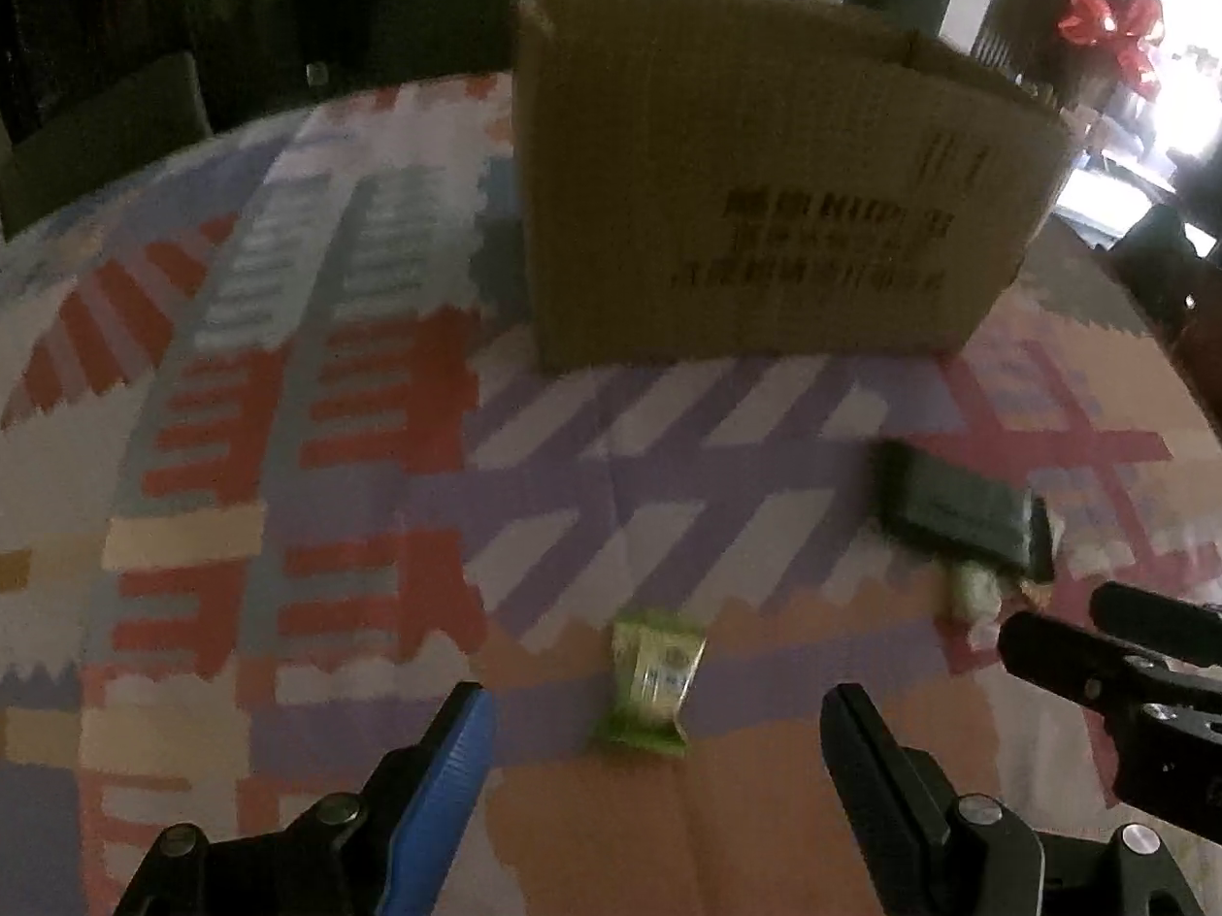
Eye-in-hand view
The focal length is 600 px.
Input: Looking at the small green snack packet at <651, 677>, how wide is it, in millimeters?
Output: The small green snack packet at <651, 677> measures 25mm across.
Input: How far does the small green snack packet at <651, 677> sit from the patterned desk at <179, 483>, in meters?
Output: The real-world distance between the patterned desk at <179, 483> and the small green snack packet at <651, 677> is approximately 0.226m.
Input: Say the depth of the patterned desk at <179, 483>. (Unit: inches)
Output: From the viewpoint of this photo, the patterned desk at <179, 483> is 8.1in away.
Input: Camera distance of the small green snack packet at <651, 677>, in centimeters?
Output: In camera coordinates, the small green snack packet at <651, 677> has a depth of 18.3cm.
